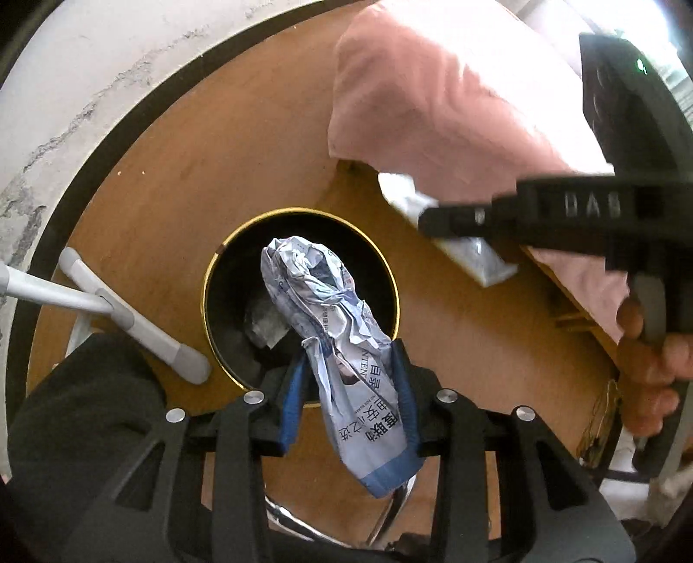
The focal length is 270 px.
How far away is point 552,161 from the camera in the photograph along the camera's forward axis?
267 mm

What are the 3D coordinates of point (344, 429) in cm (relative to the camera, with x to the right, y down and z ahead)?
(-0.1, 5.6, 9.3)

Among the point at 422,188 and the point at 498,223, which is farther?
the point at 422,188

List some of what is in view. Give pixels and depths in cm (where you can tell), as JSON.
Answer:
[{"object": "pink bedcover", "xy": [433, 86], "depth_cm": 26.8}, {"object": "dark trouser leg", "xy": [86, 410]}, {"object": "crumpled blue-and-white wrapper", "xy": [328, 312], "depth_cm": 11.3}]

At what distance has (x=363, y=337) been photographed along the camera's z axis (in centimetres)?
11.0

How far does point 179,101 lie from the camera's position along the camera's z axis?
0.56 m

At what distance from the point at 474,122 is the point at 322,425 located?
0.61m

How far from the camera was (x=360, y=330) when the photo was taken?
0.11 metres

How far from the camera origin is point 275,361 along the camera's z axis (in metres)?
0.48

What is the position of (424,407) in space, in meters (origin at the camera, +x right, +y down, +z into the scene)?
(0.025, 0.039, 0.077)

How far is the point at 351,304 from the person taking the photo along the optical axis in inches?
4.63

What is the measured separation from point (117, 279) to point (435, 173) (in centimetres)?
68.6

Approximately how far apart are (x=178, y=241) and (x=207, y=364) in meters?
0.28

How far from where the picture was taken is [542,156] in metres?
0.27

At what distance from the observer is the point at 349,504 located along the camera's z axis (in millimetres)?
491

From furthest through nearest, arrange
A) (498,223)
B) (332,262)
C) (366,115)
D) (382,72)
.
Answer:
(366,115) > (382,72) > (332,262) > (498,223)

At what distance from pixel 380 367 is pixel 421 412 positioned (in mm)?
32

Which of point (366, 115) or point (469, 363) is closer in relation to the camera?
point (366, 115)
